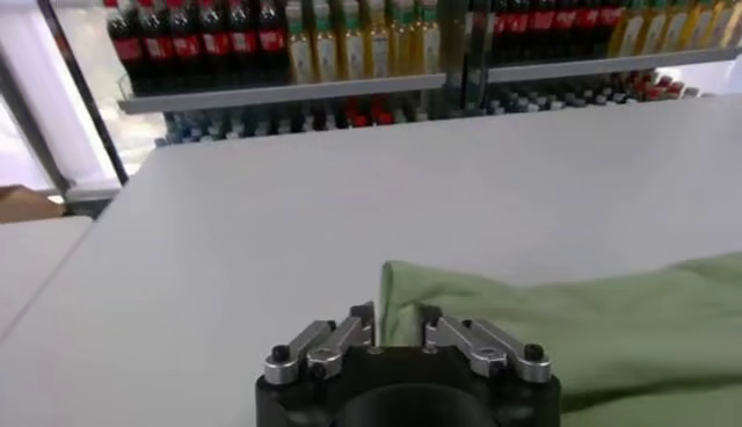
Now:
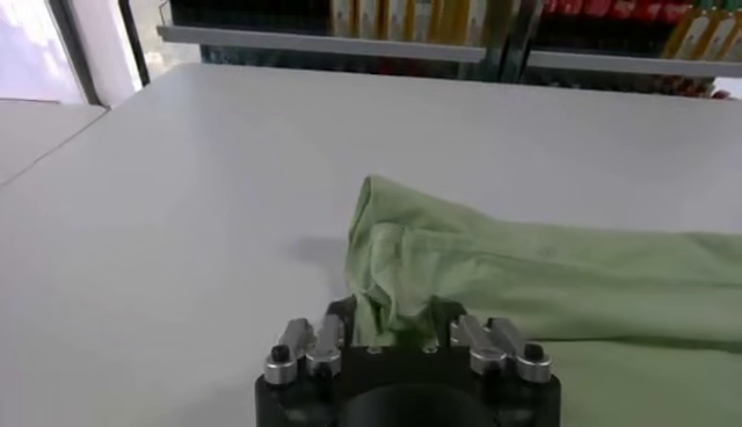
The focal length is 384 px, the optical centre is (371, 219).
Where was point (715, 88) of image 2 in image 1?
[659, 75]
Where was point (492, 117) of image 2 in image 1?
[475, 155]
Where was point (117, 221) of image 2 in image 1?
[130, 348]
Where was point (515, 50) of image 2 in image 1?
[474, 70]
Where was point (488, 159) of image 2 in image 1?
[483, 203]
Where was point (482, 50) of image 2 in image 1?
[442, 75]
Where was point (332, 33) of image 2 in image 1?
[294, 81]
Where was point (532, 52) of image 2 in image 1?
[490, 70]
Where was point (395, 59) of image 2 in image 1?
[359, 95]
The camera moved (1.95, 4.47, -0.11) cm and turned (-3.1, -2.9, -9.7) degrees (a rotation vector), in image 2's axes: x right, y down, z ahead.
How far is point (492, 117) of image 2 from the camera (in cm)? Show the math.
Match in image 1: (475, 155)
Lens distortion: small
With the camera's turn undone = (475, 155) rotated by (3.1, 2.9, 9.7) degrees = (509, 153)
Parallax in y = 153 - 117 = 36 px
Pixels from centre = 153 - 219 = -66 px
Depth = (focal length × move down - pixels from centre × move ahead) / parallax = (384 × 4.47 - (-66) × (-0.11)) / 36 = (1716.48 - 7.26) / 36 = 1709.22 / 36 = 47.5 cm
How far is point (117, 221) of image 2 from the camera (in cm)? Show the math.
Match in image 1: (130, 348)
Lens distortion: small
With the camera's turn undone = (130, 348) rotated by (3.1, 2.9, 9.7) degrees = (144, 283)
Parallax in y = 283 - 221 = 62 px
Pixels from centre = 283 - 219 = 64 px
Depth = (focal length × move down - pixels from centre × move ahead) / parallax = (384 × 4.47 - 64 × (-0.11)) / 62 = (1716.48 - (-7.04)) / 62 = 1723.52 / 62 = 27.8 cm
